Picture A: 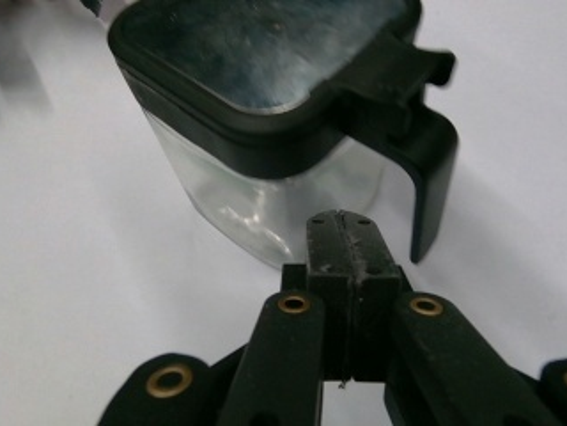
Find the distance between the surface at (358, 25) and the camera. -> about 0.100 metres
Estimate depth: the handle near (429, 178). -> about 0.098 metres
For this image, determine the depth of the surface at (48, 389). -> about 0.143 metres
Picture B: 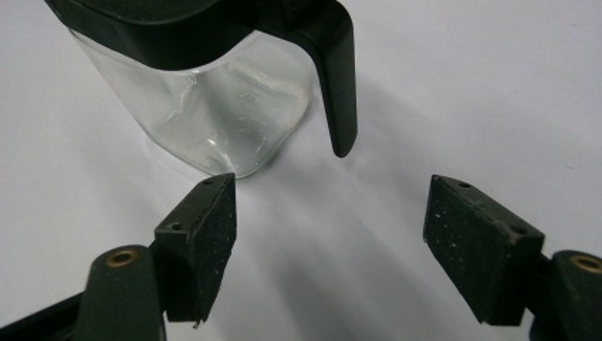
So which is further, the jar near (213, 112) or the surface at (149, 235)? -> the jar near (213, 112)
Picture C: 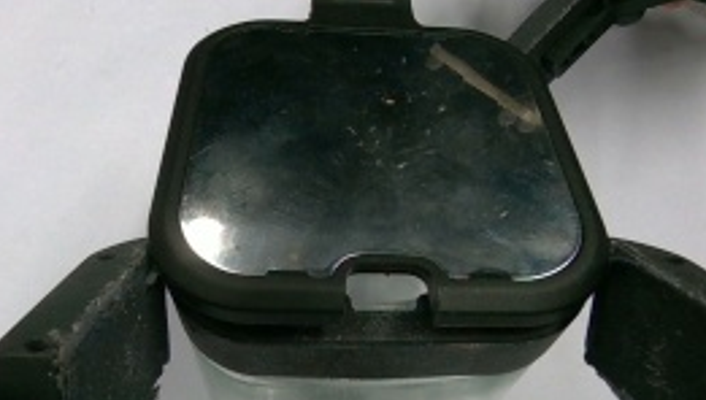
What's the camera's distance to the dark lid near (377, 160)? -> about 0.089 metres
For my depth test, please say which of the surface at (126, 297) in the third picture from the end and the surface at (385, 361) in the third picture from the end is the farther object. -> the surface at (126, 297) in the third picture from the end
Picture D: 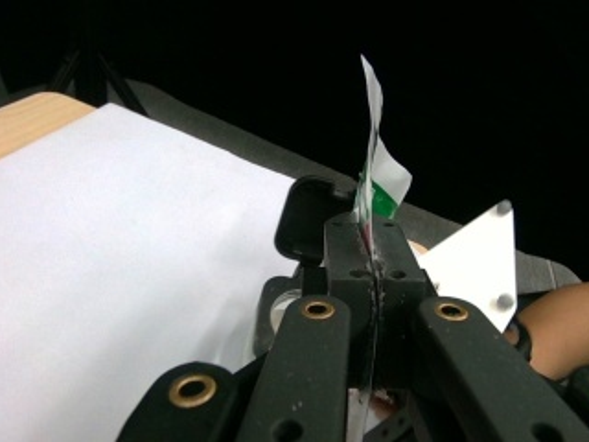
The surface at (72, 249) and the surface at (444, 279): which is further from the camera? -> the surface at (72, 249)
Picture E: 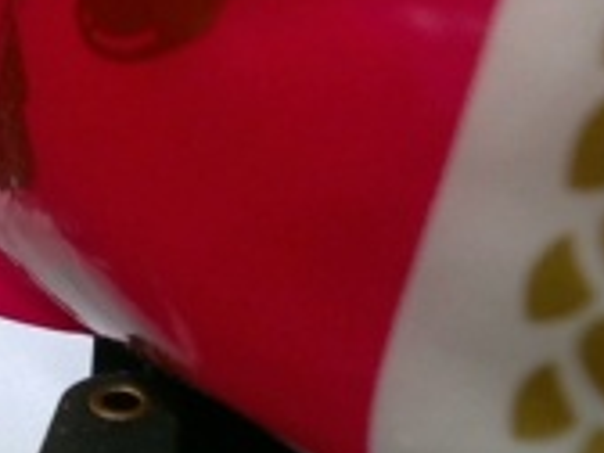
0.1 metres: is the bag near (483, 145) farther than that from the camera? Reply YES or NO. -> NO
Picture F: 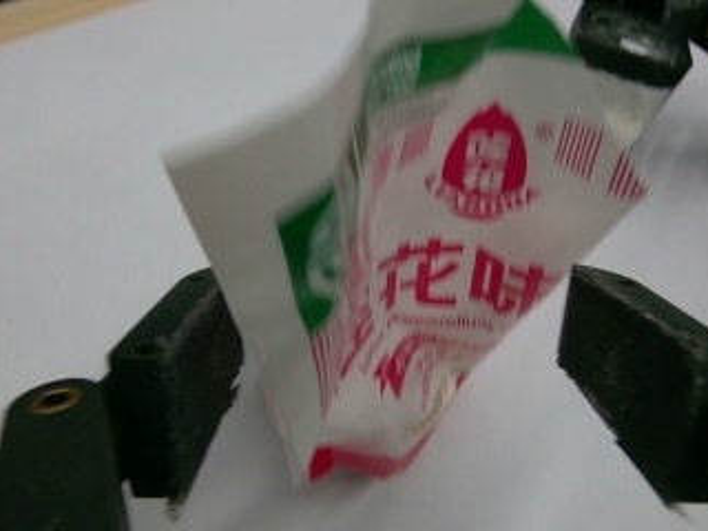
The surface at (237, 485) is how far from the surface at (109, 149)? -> about 0.212 metres
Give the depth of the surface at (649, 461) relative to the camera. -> about 0.077 metres
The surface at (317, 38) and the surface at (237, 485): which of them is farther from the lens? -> the surface at (317, 38)
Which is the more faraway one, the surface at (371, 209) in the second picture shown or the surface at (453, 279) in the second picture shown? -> the surface at (371, 209) in the second picture shown
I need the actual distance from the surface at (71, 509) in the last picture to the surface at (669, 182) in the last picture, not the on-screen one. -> about 0.414 metres
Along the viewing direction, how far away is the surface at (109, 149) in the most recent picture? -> about 0.289 metres
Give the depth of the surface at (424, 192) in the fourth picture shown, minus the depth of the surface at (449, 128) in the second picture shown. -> 1.399 metres
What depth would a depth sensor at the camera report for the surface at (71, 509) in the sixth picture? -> about 0.048 metres
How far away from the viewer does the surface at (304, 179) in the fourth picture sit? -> about 0.286 metres
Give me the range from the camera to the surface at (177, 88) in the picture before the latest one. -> about 0.062 metres
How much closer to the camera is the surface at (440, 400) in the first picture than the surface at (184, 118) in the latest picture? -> 0.265 metres
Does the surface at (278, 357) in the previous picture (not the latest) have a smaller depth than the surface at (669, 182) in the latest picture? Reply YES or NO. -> YES
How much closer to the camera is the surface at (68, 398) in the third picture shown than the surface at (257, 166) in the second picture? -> 0.079 metres
